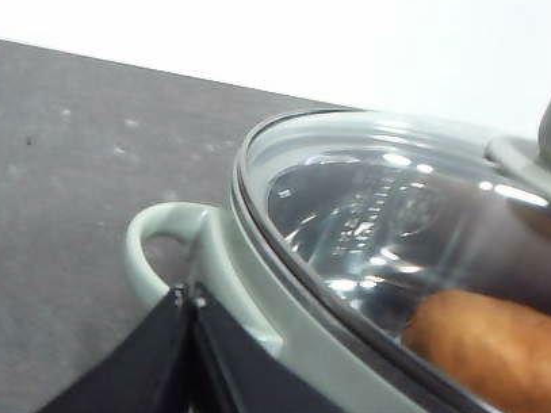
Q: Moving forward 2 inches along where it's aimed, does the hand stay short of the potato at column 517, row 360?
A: yes
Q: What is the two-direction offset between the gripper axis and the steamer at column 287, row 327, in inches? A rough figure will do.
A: right: 1 inch, down: 1 inch
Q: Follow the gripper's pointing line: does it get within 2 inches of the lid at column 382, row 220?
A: no
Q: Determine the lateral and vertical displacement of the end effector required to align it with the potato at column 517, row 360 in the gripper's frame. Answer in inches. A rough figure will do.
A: right: 5 inches / down: 3 inches
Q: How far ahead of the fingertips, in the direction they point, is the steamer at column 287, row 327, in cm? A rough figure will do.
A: 3 centimetres
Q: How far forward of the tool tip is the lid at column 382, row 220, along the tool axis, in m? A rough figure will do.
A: 0.18 metres
